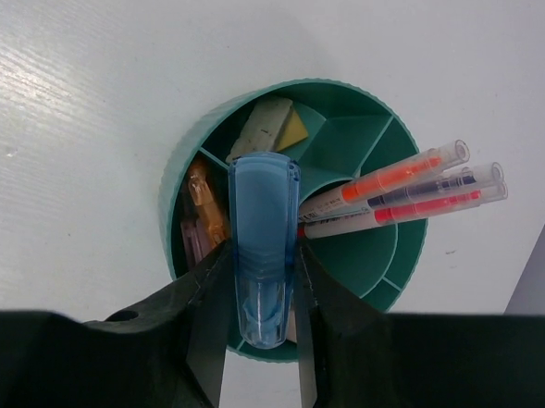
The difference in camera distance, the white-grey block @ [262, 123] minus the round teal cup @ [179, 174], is 4 cm.
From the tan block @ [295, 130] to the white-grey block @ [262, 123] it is 3 cm.
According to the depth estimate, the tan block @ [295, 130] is 22 cm from the camera.
